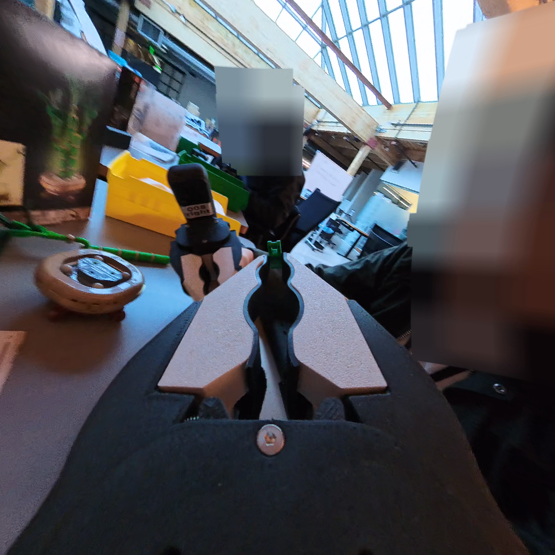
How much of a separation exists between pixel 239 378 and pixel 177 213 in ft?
1.750

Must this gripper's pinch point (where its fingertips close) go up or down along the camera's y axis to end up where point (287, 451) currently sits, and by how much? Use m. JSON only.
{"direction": "down", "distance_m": 0.051}

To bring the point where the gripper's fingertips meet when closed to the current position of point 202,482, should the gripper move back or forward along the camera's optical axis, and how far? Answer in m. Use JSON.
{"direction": "back", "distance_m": 0.108}

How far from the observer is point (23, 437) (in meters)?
0.175

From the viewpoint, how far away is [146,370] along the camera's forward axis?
6.9 centimetres

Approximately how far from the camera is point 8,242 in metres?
0.312

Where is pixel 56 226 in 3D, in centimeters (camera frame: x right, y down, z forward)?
(-36.7, -8.4, 38.7)

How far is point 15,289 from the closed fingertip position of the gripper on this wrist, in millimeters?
318

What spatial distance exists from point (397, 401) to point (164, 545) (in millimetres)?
56

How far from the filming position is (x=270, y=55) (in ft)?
16.139

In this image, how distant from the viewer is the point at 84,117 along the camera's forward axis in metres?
0.347

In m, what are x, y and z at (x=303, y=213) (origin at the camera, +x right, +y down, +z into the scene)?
(0.167, -0.419, 1.518)

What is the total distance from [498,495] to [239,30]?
6779 mm

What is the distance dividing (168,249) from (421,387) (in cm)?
53.1

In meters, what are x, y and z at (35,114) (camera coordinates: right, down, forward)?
(-0.306, -0.206, 0.294)

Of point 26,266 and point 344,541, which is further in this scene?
point 26,266

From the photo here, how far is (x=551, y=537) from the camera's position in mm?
201

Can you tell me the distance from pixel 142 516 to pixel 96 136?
0.510 m

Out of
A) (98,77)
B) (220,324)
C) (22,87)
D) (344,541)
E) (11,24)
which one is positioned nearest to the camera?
(344,541)

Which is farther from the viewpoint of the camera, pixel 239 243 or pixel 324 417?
pixel 239 243

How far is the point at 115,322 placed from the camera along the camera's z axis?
0.295 meters

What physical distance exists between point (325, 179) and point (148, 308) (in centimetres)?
423.7

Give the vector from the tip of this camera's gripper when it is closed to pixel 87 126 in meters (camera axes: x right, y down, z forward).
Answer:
(-0.291, -0.217, 0.203)

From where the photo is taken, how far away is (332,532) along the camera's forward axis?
0.127 ft

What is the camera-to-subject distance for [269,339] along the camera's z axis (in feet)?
1.381

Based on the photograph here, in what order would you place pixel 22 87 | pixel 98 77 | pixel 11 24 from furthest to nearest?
1. pixel 98 77
2. pixel 22 87
3. pixel 11 24
